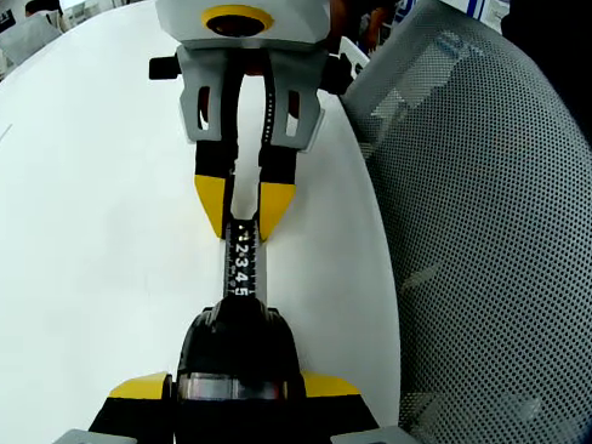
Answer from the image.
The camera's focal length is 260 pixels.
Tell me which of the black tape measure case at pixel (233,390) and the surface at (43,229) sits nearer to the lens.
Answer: Comparing how far the black tape measure case at pixel (233,390) and the surface at (43,229) are from the camera, the nearer is the black tape measure case at pixel (233,390).
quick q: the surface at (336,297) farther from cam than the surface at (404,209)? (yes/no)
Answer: No
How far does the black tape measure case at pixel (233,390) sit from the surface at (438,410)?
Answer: The surface at (438,410) and the black tape measure case at pixel (233,390) sit about 6 in from each other.
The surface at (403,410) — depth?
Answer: The z-distance from the camera to the surface at (403,410) is 6 in.
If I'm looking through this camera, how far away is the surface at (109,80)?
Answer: The surface at (109,80) sits 12 in from the camera.
